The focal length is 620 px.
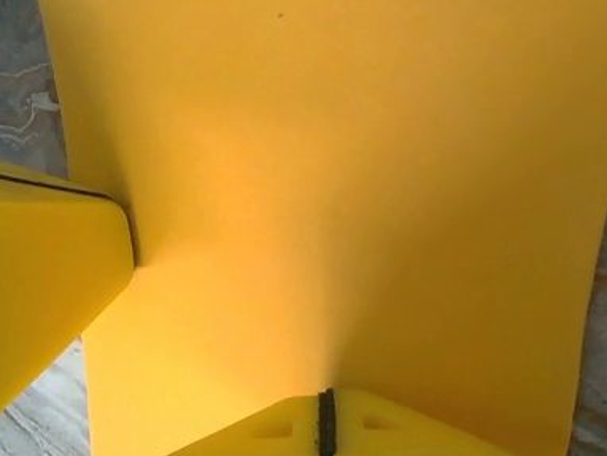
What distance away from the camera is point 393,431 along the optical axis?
0.079m

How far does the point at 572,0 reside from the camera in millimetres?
61

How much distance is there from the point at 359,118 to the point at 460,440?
0.135 ft

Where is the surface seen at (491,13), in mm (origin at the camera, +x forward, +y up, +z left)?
(65, 23, -20)

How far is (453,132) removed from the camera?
7.2cm

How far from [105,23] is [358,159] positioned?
5.1 centimetres

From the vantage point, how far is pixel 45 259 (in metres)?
0.094

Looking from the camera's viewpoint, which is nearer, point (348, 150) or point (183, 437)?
point (348, 150)

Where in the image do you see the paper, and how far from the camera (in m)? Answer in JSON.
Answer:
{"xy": [334, 48], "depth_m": 0.078}

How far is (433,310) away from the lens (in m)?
0.080

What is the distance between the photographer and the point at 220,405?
0.111 metres

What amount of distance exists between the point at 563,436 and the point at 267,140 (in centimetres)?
5.4

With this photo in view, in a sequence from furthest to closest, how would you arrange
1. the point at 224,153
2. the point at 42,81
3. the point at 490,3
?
the point at 42,81, the point at 224,153, the point at 490,3

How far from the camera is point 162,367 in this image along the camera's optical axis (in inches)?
4.62

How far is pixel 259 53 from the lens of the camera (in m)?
0.084

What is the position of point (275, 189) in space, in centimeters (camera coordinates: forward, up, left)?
(9.0, 0.6, 0.4)

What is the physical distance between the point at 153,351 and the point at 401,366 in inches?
2.06

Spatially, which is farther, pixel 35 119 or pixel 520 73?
pixel 35 119
